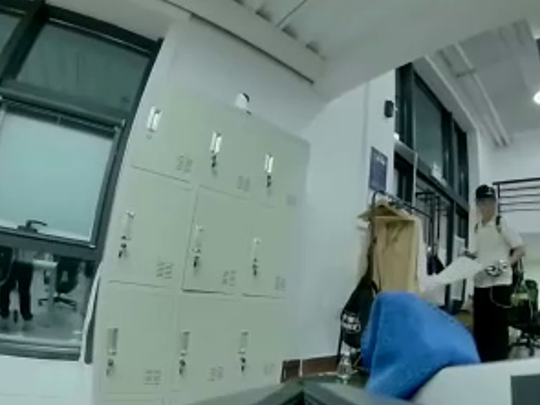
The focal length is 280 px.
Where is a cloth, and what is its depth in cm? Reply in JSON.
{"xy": [418, 338], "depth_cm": 12.6}
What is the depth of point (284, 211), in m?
1.467
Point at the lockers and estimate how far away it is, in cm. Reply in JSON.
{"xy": [196, 297], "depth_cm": 115.1}
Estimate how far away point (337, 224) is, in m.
2.399
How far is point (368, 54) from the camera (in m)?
1.822
